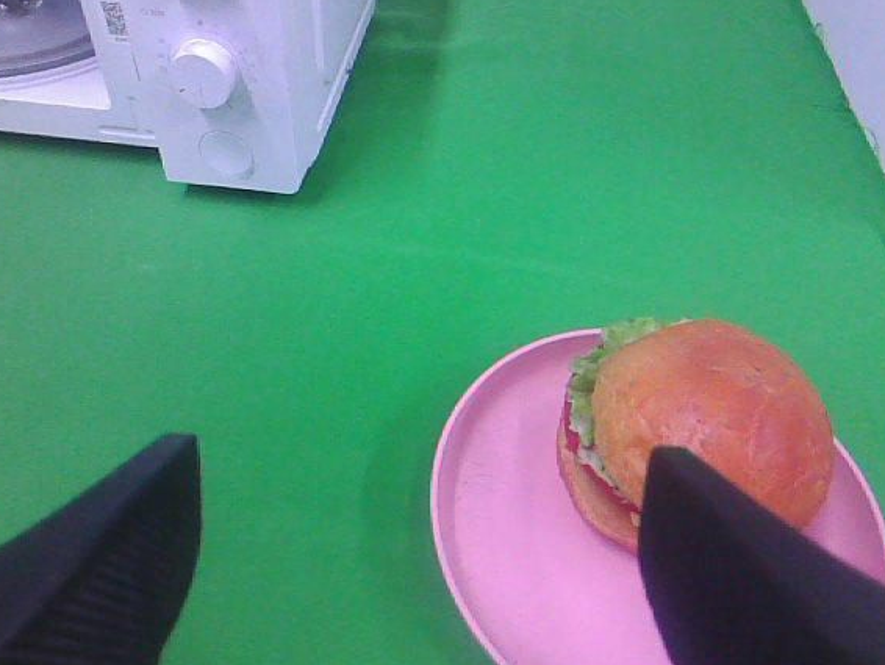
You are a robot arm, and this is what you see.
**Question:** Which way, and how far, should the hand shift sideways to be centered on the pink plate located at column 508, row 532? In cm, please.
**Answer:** right by 4.1 cm

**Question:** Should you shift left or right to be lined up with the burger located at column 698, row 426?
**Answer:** right

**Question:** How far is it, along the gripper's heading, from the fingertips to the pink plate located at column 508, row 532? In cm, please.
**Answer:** roughly 20.1 cm

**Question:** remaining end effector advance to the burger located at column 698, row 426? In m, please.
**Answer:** roughly 0.164 m

